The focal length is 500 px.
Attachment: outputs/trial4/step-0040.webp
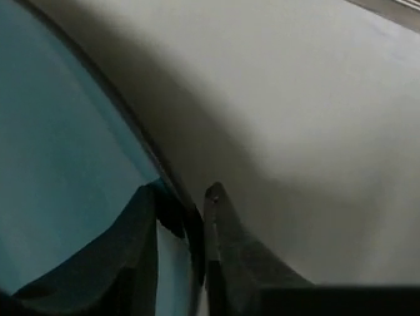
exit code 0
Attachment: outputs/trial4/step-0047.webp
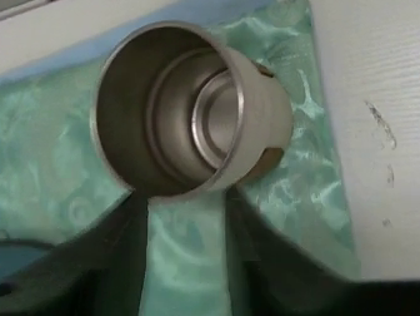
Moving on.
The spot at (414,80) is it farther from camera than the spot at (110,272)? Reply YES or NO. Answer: YES
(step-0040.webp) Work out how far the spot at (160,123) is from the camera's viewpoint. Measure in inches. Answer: It's 7 inches away.
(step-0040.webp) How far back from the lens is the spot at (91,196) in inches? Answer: I'd estimate 7 inches.
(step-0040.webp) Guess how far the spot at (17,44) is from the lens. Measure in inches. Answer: Approximately 7 inches.
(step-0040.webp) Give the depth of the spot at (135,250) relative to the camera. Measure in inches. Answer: Depth: 4 inches.
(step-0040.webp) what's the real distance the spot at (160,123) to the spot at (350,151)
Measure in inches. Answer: I get 3 inches.
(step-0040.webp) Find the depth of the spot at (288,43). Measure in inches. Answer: Roughly 6 inches from the viewpoint.
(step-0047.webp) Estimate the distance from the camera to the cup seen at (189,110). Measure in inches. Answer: Somewhere near 11 inches.
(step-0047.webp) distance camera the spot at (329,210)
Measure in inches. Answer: Close to 10 inches.
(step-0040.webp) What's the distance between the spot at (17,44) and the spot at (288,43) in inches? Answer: 4 inches
